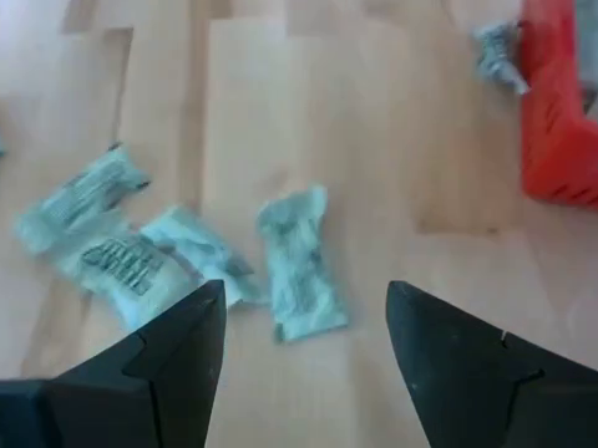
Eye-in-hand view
Operator: If the red basket at (593, 162) were shoved to the left across the picture, would it head toward the edge or the middle?
Robot: the middle
Operator: Someone directly behind the camera, looking where it looks, wants to face the red basket at (593, 162). Should they turn right or left?
Robot: right
